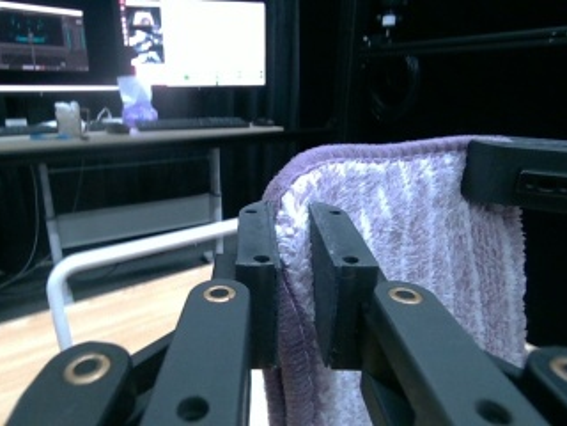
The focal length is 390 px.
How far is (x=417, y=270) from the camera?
13.6 centimetres

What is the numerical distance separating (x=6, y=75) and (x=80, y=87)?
0.252 m

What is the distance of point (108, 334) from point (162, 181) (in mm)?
1752

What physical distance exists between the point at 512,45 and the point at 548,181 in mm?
1152

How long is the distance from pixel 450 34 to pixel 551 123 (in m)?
0.410

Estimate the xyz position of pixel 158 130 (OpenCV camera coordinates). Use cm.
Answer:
(-47.4, -31.2, 142.2)

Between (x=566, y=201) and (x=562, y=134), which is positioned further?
(x=562, y=134)

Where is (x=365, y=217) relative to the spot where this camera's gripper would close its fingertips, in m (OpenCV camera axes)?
(0.026, -0.006, 0.014)

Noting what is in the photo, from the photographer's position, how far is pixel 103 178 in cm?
191.6

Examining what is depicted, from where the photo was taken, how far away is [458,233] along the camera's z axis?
15.5 cm

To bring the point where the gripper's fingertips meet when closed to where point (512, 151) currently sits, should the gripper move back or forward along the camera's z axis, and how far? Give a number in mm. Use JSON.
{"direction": "forward", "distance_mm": 33}

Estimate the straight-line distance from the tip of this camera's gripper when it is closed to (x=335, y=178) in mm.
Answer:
29

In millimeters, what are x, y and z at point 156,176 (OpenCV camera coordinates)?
(-703, -201, 2078)

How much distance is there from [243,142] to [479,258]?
1.231m

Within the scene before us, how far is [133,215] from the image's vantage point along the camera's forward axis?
1.721 metres

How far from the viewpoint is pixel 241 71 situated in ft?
5.794

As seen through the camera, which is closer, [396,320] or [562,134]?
[396,320]

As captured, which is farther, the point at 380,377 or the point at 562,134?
the point at 562,134

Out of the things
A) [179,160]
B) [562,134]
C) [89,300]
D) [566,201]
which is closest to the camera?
[566,201]

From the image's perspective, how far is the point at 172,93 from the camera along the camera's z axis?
1.887 meters

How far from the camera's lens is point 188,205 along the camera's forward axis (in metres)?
1.874

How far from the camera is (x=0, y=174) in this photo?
1.648 meters

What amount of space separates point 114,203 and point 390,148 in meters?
2.056

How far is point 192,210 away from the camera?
1.891 m

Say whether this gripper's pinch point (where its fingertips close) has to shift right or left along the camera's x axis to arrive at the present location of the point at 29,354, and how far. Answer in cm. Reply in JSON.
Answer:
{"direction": "left", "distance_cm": 28.3}

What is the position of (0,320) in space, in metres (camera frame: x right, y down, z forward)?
(-1.144, 0.435, 1.457)

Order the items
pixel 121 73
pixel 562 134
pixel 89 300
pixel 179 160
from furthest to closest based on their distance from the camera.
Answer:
pixel 179 160 → pixel 121 73 → pixel 562 134 → pixel 89 300
